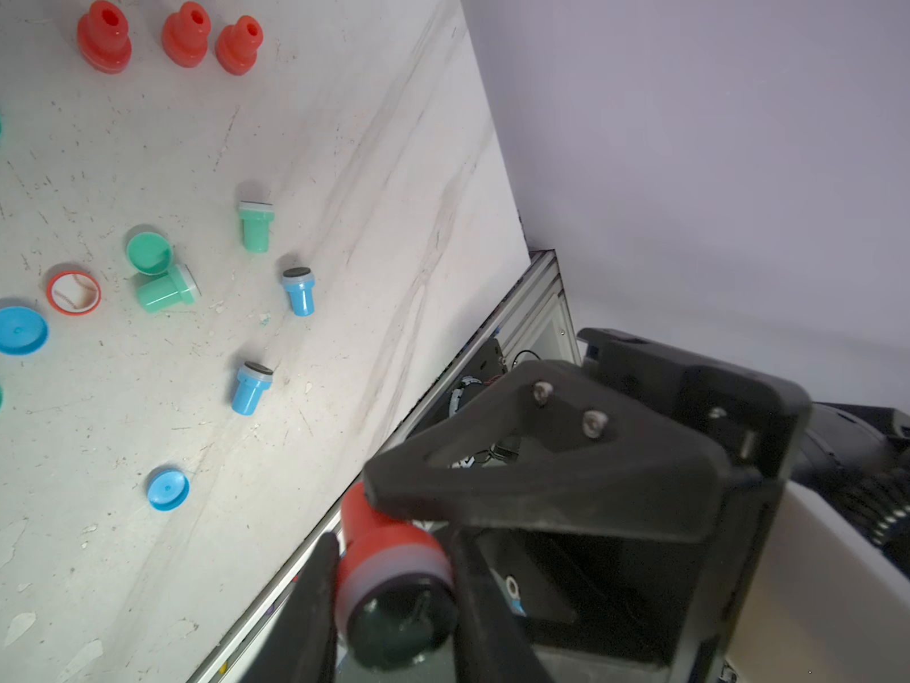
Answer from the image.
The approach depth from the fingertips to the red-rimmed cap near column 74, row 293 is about 0.157 m.
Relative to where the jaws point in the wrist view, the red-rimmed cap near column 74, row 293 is 0.004 m up.
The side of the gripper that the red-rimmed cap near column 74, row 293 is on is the left.
